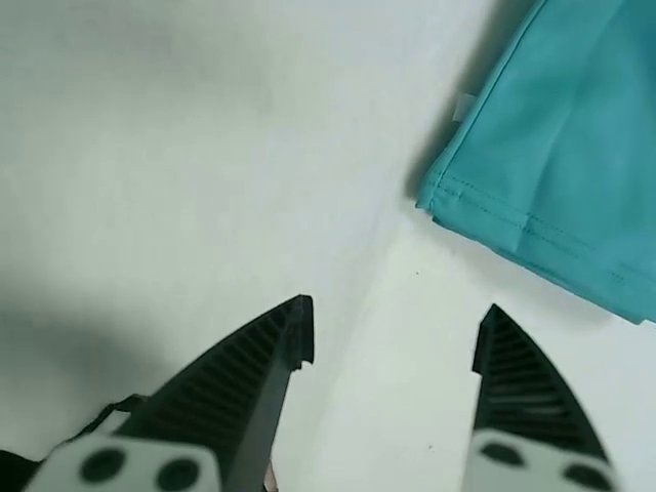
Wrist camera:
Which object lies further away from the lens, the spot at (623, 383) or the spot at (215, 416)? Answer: spot at (623, 383)
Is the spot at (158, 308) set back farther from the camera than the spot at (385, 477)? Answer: no
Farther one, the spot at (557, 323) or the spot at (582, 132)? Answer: spot at (557, 323)
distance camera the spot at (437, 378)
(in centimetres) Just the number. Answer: 26.0
